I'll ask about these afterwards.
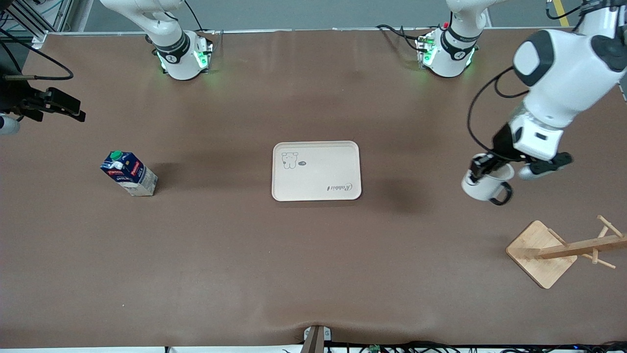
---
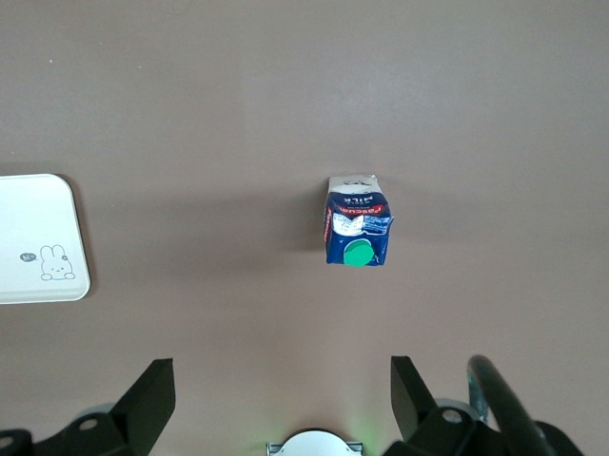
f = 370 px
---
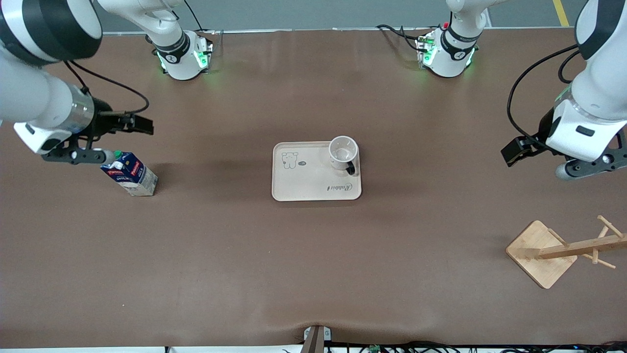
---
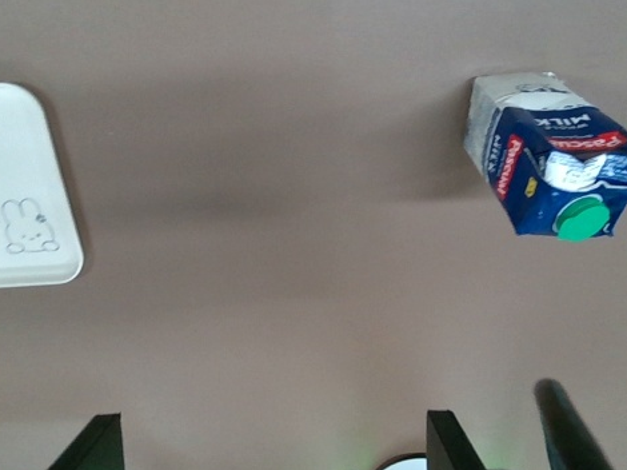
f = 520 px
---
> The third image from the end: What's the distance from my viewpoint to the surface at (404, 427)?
Roughly 5.0 in.
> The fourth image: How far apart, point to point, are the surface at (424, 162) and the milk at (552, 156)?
8.4 in or so.
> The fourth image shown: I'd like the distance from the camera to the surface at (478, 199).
Approximately 21.2 in.
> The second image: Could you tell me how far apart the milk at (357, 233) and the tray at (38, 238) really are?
They're about 21.8 in apart.
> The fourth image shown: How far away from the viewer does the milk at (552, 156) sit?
Roughly 12.4 in.
